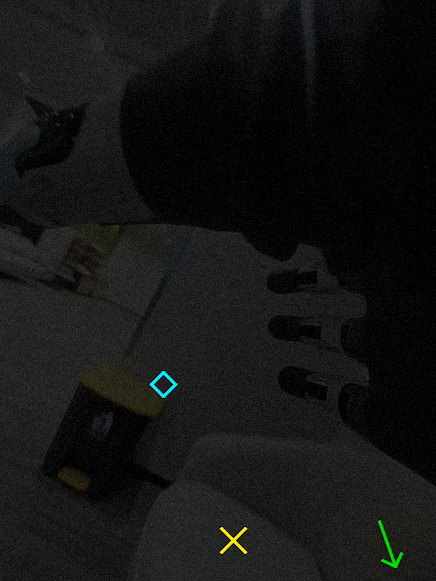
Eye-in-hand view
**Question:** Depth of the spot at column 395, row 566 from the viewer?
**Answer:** About 609 millimeters.

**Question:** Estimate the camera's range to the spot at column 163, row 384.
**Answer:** About 1628 millimeters.

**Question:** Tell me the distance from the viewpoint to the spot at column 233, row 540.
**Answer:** About 689 millimeters.

